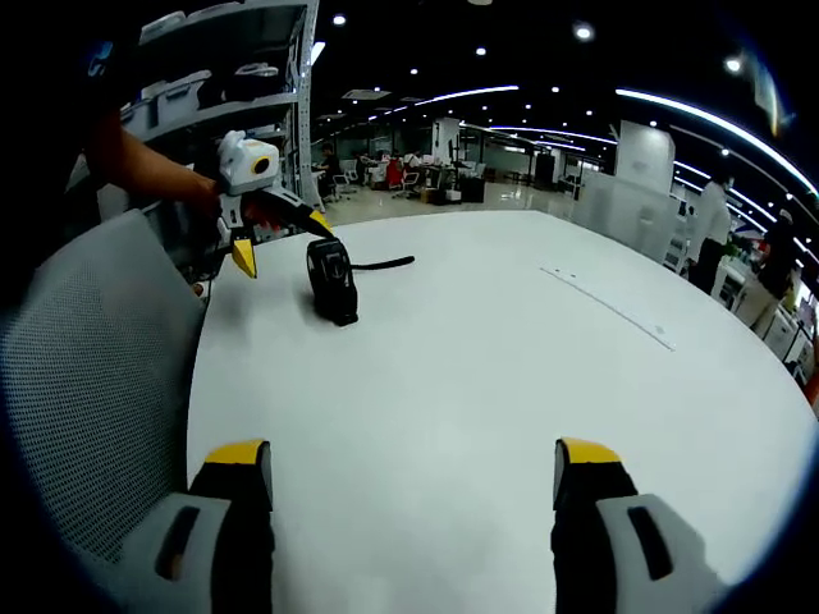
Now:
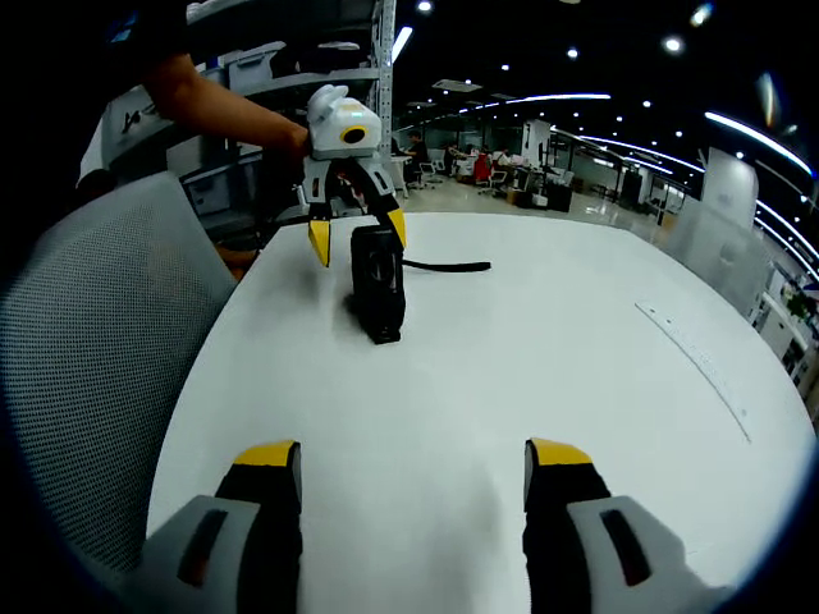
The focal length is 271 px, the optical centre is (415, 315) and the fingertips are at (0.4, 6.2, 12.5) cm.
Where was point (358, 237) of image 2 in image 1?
[314, 249]
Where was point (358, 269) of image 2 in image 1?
[318, 272]
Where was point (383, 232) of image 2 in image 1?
[332, 242]
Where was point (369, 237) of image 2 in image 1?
[322, 247]
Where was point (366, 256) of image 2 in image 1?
[325, 260]
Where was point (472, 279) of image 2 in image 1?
[403, 272]
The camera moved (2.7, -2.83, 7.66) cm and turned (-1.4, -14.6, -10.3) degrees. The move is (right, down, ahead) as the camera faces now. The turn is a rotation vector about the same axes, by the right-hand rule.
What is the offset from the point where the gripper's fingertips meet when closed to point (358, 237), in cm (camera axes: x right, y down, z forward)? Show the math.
In image 1: (314, 249)
Lens distortion: too large to triangulate
Estimated depth ≈ 22.9 cm
Right of the camera ≈ -5.0 cm
Down from the camera ≈ -6.9 cm
From the fingertips = (right, down, depth) - fingertips = (-5.0, -6.9, 22.9) - (0.4, 6.2, 12.5) = (-5.4, -13.1, 10.4) cm
Would the fingertips close on that exact spot? no
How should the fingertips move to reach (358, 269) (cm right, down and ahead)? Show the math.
In image 1: (318, 272)
Lens distortion: too large to triangulate
Estimated depth ≈ 23.3 cm
Right of the camera ≈ -5.0 cm
Down from the camera ≈ -4.1 cm
From the fingertips = (right, down, depth) - fingertips = (-5.0, -4.1, 23.3) - (0.4, 6.2, 12.5) = (-5.4, -10.3, 10.8) cm
Would the fingertips close on that exact spot? no
